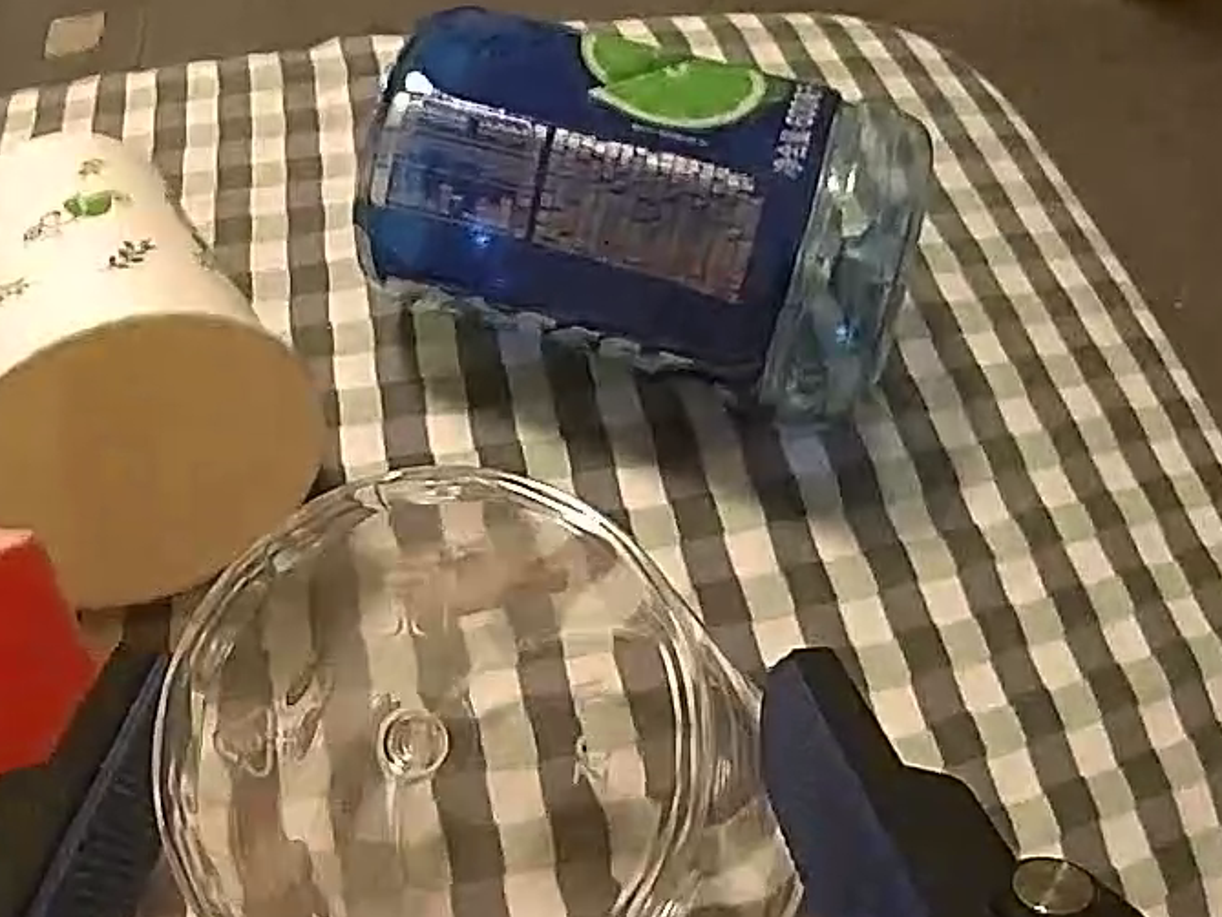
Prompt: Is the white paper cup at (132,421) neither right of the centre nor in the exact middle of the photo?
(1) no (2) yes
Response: (2) yes

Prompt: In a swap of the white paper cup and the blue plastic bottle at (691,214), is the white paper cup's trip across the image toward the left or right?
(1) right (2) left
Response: (1) right

